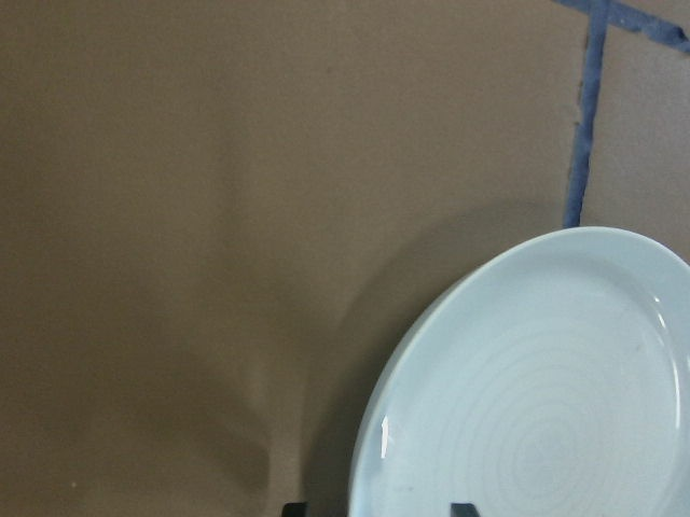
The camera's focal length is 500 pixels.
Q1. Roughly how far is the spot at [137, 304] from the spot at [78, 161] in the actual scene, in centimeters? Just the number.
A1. 4.2

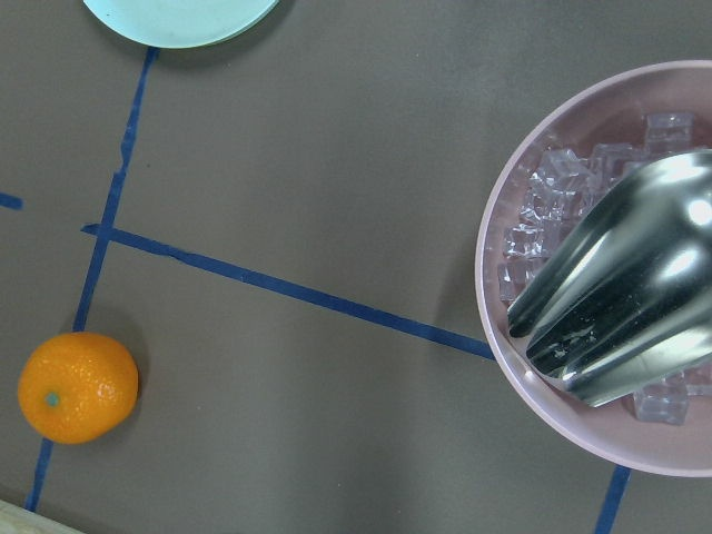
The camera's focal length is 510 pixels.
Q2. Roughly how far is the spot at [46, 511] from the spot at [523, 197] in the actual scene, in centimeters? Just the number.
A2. 42.7

